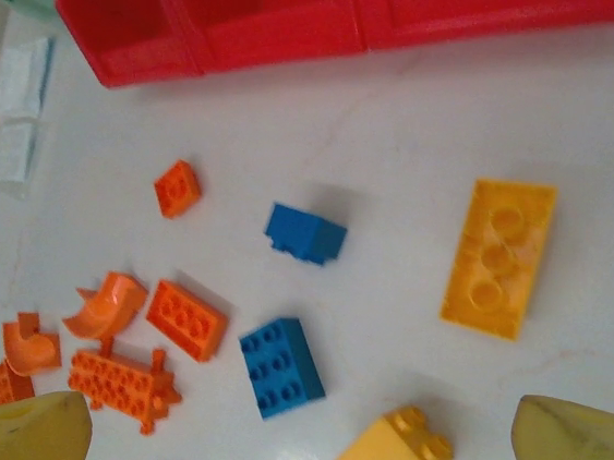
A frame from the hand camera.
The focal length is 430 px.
If a detector's box slid from the tall yellow brick located at (390,458) onto the long yellow brick located at (497,256) by mistake, did it slide right or left?
[a] right
[b] left
a
The toothed orange bar located at (123,382) sits toward which compass direction, west or east, if this photo was taken with the camera level and looking north?
[a] east
[b] west
b
Which direction of camera yaw, right or left, would take the toothed orange bar located at (123,382) farther from the middle of the image?
[a] left
[b] right
b
Would a hand coming straight in from the right edge of the frame pass the blue brick located at (281,365)'s horizontal position before reaching the long yellow brick located at (497,256)'s?
[a] yes
[b] no
b
If the image's left-right axis were kept as is, which side of the blue brick located at (281,365) would the tall yellow brick located at (390,458) be on: right or left?
[a] right
[b] left
a
